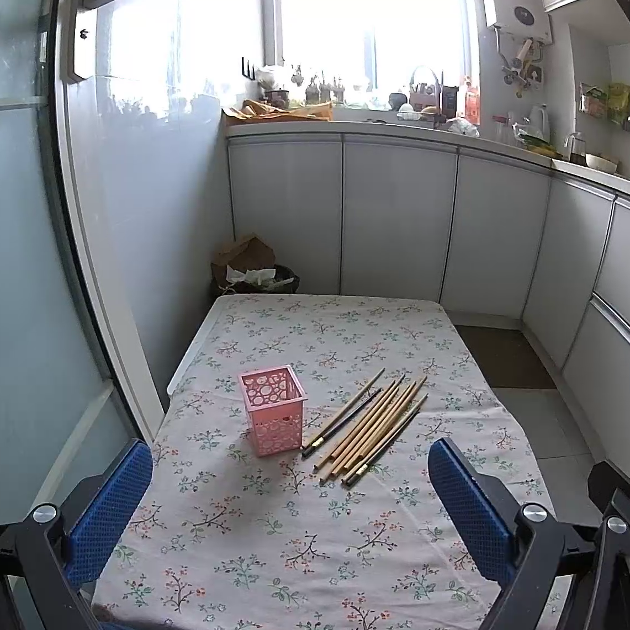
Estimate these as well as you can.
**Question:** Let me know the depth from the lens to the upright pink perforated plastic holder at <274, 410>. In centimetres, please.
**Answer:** Maybe 42.2 cm.

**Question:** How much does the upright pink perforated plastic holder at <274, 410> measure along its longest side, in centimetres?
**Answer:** Roughly 12.0 cm.

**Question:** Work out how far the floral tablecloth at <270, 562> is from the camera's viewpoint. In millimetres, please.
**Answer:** It's about 334 mm away.

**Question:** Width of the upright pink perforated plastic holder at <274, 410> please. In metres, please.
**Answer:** Looks like 0.072 m.

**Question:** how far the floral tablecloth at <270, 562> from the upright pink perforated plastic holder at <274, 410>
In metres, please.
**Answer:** I'd say 0.188 m.

